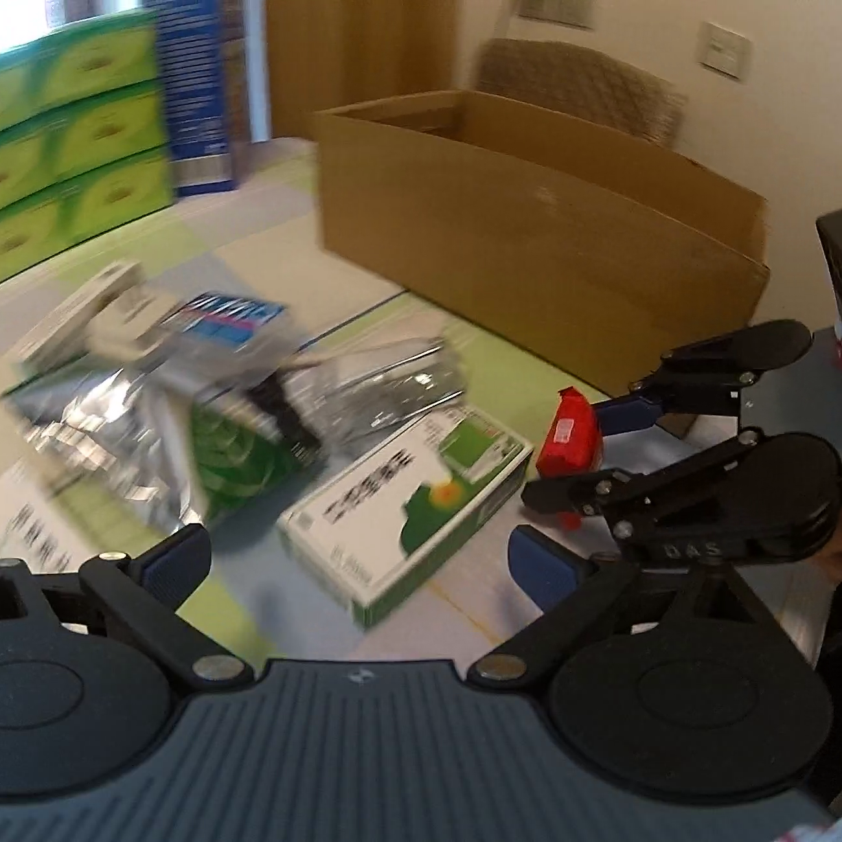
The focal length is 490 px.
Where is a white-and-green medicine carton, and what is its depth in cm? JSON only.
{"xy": [371, 533], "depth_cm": 18.4}
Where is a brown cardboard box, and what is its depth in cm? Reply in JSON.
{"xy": [576, 238], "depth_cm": 24.7}
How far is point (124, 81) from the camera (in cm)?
36.0
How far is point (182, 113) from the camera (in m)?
0.440
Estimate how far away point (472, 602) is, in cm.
19.2
